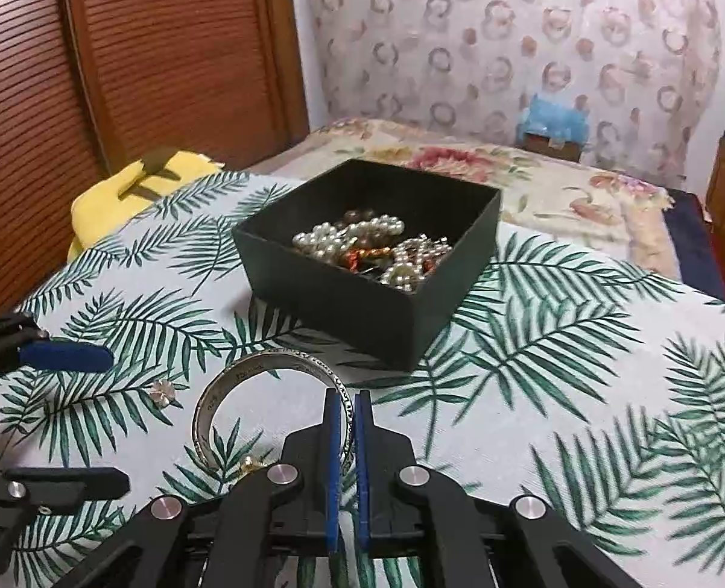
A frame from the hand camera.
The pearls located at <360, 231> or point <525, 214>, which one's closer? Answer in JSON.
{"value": "pearls located at <360, 231>"}
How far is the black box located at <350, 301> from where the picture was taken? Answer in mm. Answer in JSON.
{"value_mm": 185}
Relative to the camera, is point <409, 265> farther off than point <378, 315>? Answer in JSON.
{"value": true}
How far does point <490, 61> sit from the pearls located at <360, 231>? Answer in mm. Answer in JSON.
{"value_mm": 1905}
